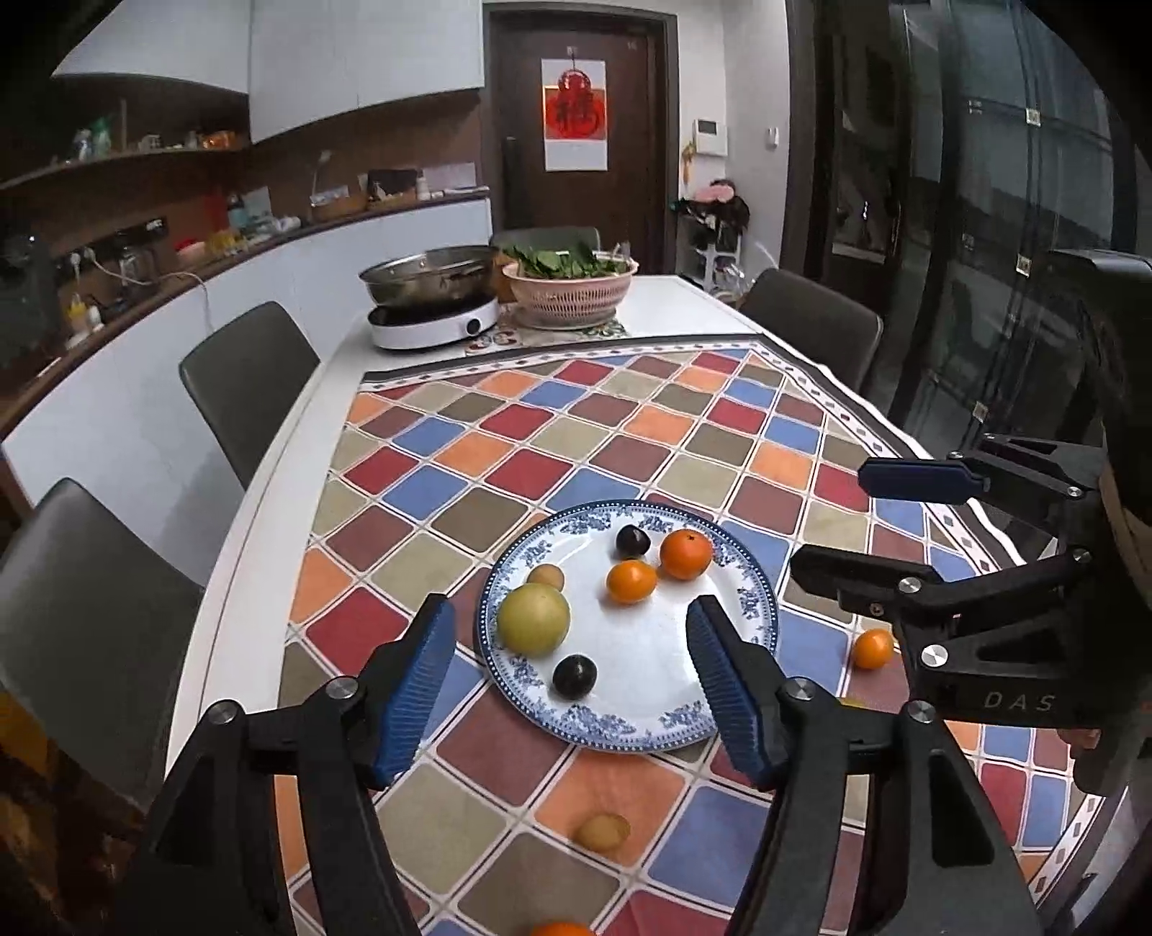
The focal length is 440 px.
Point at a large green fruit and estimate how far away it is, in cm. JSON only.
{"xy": [533, 620], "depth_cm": 26.9}
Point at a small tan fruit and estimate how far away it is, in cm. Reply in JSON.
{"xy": [603, 832], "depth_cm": 18.1}
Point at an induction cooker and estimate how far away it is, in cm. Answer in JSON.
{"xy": [433, 303], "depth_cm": 68.2}
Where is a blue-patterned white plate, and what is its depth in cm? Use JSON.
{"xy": [649, 692], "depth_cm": 26.5}
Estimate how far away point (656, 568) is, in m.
0.346
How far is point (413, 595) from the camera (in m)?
0.334
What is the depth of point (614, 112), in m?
1.678
